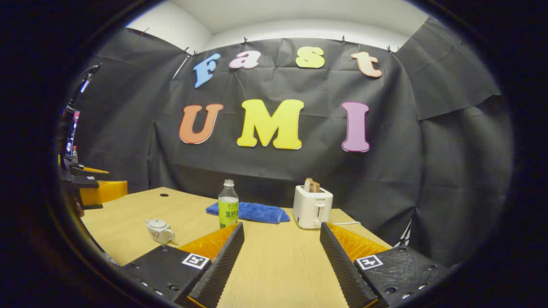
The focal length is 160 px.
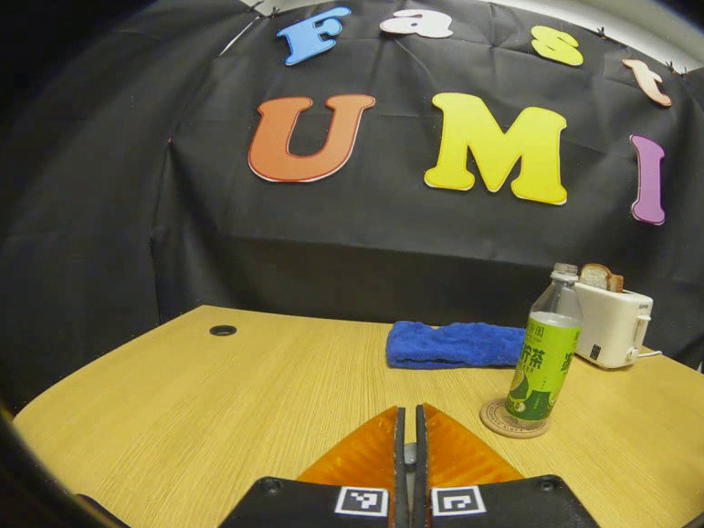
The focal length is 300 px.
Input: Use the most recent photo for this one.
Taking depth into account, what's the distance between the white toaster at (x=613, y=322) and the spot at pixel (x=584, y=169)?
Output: About 436 millimetres
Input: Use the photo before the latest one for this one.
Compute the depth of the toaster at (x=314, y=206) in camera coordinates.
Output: About 515 millimetres
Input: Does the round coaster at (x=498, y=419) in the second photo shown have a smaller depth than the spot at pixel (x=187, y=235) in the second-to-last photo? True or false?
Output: True
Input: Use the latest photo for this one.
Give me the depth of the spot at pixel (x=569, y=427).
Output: About 214 millimetres
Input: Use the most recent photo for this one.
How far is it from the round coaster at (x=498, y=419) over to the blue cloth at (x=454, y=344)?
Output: About 191 millimetres
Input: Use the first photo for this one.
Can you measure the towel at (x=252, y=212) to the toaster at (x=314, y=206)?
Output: About 275 millimetres
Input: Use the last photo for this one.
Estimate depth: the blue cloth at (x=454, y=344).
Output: About 436 millimetres
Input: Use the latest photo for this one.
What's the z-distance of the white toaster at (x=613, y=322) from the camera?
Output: About 334 millimetres
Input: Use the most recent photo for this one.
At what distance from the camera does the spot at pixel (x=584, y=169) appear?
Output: About 507 millimetres
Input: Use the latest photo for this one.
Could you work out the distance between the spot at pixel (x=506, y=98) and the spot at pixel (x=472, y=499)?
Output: About 825 millimetres
